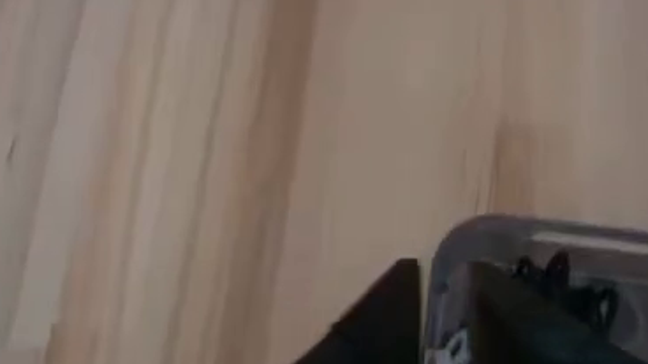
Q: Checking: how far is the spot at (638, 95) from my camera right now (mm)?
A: 282 mm
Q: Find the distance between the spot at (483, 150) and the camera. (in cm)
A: 28.6 cm
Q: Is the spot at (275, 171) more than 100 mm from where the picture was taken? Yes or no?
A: Yes
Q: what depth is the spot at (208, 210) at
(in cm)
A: 29.9 cm
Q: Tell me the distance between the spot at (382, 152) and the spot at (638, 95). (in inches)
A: 5.4 in
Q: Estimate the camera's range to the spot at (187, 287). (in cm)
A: 29.2 cm
